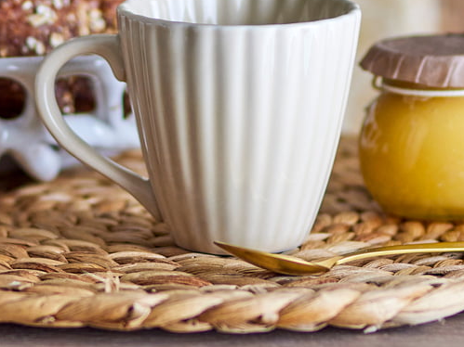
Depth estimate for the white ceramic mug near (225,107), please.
About 20.0 inches from the camera.
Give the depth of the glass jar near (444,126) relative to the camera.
Somewhere near 22.4 inches.
